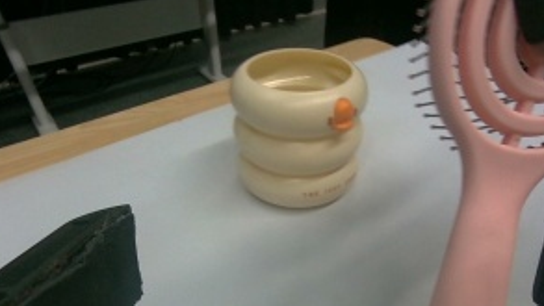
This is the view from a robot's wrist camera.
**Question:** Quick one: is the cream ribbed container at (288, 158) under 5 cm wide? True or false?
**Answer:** False

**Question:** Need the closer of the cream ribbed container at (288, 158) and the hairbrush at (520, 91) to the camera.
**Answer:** The hairbrush

